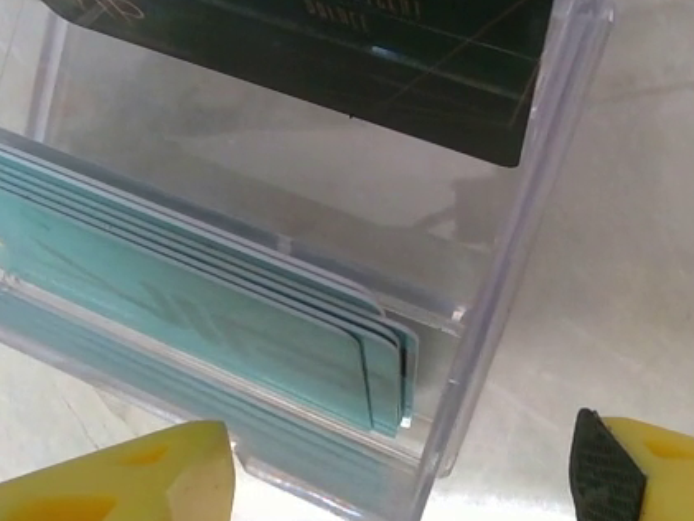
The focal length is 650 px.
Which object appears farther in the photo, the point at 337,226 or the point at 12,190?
the point at 337,226

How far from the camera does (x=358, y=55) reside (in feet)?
0.273

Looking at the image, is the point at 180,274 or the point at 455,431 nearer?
the point at 180,274

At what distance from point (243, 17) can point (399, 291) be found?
6.0cm

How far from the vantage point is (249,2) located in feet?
0.261

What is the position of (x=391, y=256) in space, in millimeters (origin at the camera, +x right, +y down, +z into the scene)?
(9, -1, 124)

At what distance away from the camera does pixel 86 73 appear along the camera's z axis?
0.138 metres

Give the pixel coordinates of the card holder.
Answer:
[534, 140]

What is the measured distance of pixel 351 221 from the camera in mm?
125

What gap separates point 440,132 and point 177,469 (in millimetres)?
61

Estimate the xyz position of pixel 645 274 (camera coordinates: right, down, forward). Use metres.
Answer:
(0.053, 0.003, 0.111)

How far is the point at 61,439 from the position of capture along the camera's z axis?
0.523 ft

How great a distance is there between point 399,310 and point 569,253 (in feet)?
0.111

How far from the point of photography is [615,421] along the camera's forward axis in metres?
0.086

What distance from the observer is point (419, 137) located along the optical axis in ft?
0.361

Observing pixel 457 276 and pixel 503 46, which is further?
pixel 457 276

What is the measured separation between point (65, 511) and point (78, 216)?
0.035 metres

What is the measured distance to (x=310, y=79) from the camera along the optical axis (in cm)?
10.2
